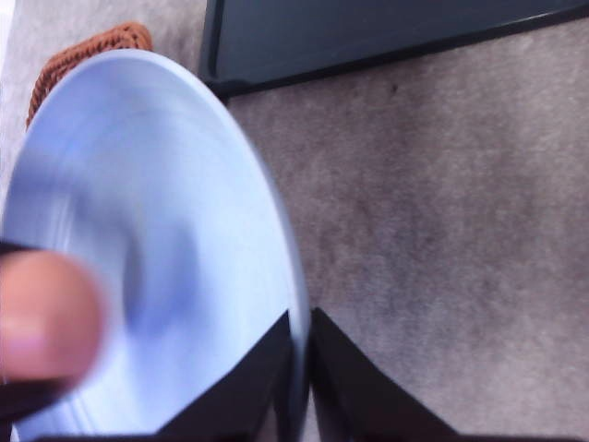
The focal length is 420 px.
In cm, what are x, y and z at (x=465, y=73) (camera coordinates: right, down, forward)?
(7.7, -6.7, 18.8)

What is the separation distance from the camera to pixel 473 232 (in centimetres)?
17.6

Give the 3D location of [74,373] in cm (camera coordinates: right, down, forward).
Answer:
(-8.4, 5.9, 16.3)

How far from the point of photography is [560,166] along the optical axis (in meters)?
0.16

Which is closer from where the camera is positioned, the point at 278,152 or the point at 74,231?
the point at 74,231

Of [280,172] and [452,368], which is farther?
[280,172]

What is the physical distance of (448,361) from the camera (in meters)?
0.18

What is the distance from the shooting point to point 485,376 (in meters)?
0.17

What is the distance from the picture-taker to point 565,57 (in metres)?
0.16

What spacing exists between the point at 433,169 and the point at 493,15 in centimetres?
6.9

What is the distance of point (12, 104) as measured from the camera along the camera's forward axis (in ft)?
2.18

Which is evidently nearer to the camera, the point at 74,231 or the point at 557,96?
the point at 557,96

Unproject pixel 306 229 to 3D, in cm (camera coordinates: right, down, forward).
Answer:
(0.7, 0.5, 23.6)

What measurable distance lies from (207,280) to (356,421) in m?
0.10

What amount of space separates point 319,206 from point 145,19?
0.972ft

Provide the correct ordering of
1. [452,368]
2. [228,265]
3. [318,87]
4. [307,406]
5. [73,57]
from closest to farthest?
1. [307,406]
2. [228,265]
3. [452,368]
4. [318,87]
5. [73,57]

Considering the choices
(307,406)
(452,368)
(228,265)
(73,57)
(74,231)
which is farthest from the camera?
(73,57)

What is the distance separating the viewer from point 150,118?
0.17 metres

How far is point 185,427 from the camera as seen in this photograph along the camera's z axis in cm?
6.7

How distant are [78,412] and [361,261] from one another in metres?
0.15

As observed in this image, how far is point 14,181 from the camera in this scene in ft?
0.66

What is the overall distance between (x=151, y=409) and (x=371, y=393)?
12.7 centimetres

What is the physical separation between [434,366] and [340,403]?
121 mm
